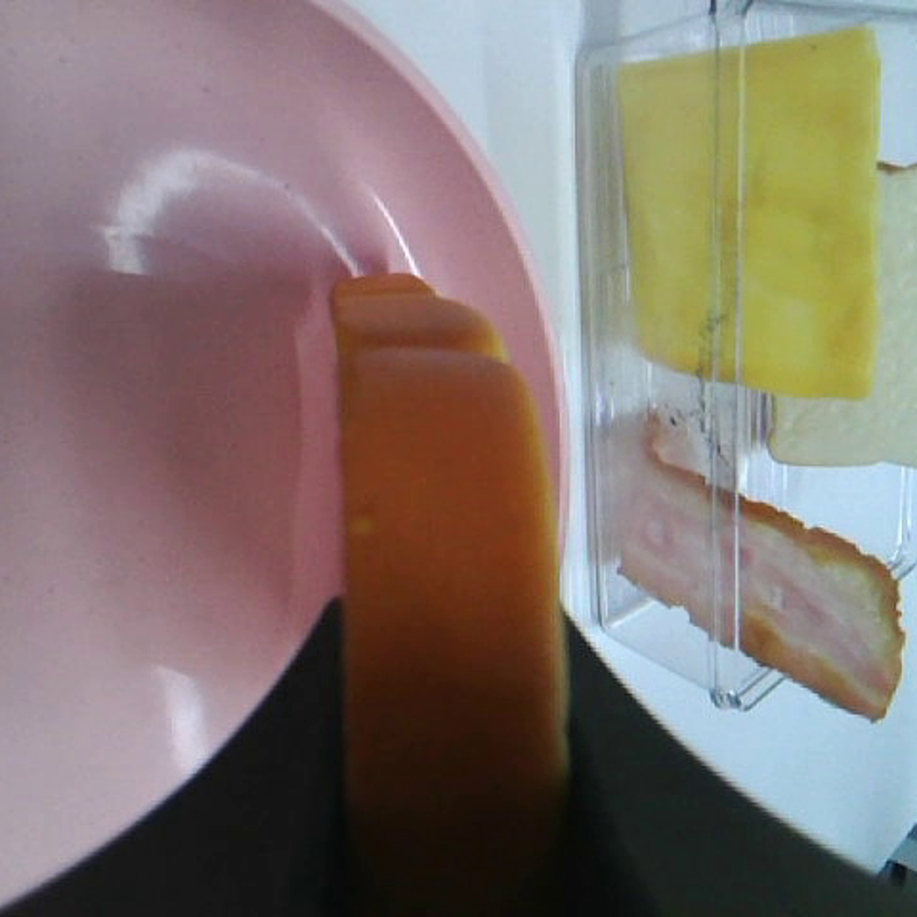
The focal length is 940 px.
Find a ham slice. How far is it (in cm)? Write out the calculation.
Location: (816, 619)
Opposite edges: (633, 494), (901, 666)
Span in the image = √((901 − 633)² + (666 − 494)²) = 318 px
True span ≈ 8.4 cm
Depth = focal length × true span ÷ span in the image = 940 × 8.4 ÷ 318 = 24.8 cm
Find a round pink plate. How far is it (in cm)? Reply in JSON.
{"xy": [104, 205], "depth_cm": 16.8}
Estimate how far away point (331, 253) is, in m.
0.20
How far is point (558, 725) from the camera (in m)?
0.08
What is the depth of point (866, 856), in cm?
51.0
